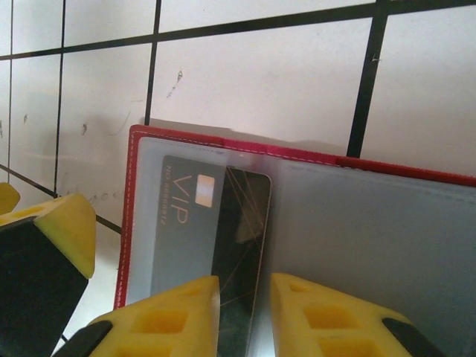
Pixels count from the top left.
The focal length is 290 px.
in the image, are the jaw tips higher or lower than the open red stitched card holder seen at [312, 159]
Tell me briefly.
In the image, the jaw tips appear lower than the open red stitched card holder seen at [312, 159].
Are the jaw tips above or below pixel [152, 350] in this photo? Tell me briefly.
The jaw tips appear above pixel [152, 350] in the photo.
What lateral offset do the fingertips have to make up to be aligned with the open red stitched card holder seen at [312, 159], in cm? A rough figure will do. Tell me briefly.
Close to 2 centimetres to the right.
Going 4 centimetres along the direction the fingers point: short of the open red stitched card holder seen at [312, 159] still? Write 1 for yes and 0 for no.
0
